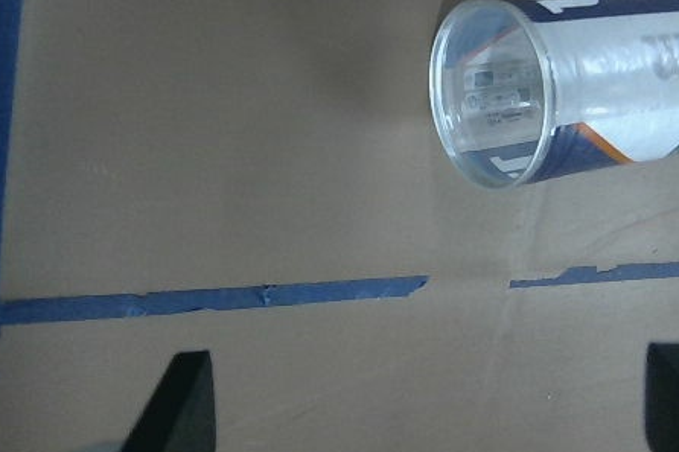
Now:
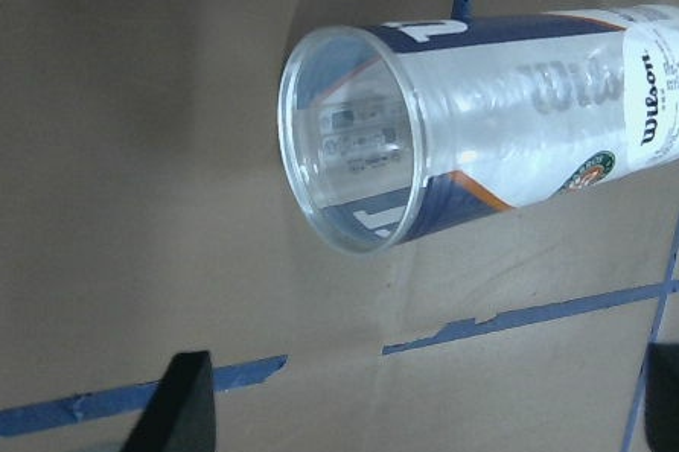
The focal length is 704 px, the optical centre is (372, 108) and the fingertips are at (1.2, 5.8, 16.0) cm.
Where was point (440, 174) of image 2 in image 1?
[567, 124]
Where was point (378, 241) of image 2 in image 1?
[509, 180]
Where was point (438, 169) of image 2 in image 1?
[564, 120]
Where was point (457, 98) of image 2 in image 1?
[585, 61]
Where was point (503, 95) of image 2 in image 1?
[626, 60]
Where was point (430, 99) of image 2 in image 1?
[561, 62]
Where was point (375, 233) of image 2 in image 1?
[507, 175]
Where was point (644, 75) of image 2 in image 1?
out of view
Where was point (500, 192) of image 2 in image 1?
[619, 145]
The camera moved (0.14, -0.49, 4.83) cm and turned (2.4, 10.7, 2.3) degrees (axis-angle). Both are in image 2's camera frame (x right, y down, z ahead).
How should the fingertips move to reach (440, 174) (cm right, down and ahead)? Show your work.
Match in image 1: (567, 124)
Lens distortion: small
Without the rotation = (567, 124) rotated by (-2.4, -10.7, -2.3) degrees = (432, 148)
Shift in y = 148 - 174 = -26 px
Pixels from centre = 148 - 108 = 40 px
Depth = (focal length × move down - pixels from centre × move ahead) / shift = (704 × (-0.49) - 40 × 4.83) / (-26) = (-344.96 - 193.2) / (-26) = -538.16 / (-26) = 20.7 cm
Right of the camera = (x - centre x) × depth / focal length = (440 - 372) × 20.7 / 704 = 2.0 cm
Down from the camera = (y - centre y) × depth / focal length = (174 - 108) × 20.7 / 704 = 1.9 cm
From the fingertips = (right, down, depth) - fingertips = (2.0, 1.9, 20.7) - (1.2, 5.8, 16.0) = (0.8, -3.9, 4.7) cm
Is that point where the fingertips would close? no
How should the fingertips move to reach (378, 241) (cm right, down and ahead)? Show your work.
Match in image 1: (509, 180)
Lens distortion: small
Without the rotation = (509, 180) rotated by (-2.4, -10.7, -2.3) degrees = (380, 206)
Shift in y = 206 - 241 = -35 px
Pixels from centre = 206 - 108 = 98 px
Depth = (focal length × move down - pixels from centre × move ahead) / shift = (704 × (-0.49) - 98 × 4.83) / (-35) = (-344.96 - 473.34) / (-35) = -818.3 / (-35) = 23.4 cm
Right of the camera = (x - centre x) × depth / focal length = (378 - 372) × 23.4 / 704 = 0.2 cm
Down from the camera = (y - centre y) × depth / focal length = (241 - 108) × 23.4 / 704 = 4.4 cm
From the fingertips = (right, down, depth) - fingertips = (0.2, 4.4, 23.4) - (1.2, 5.8, 16.0) = (-1.0, -1.4, 7.4) cm
Is that point where the fingertips would close? no
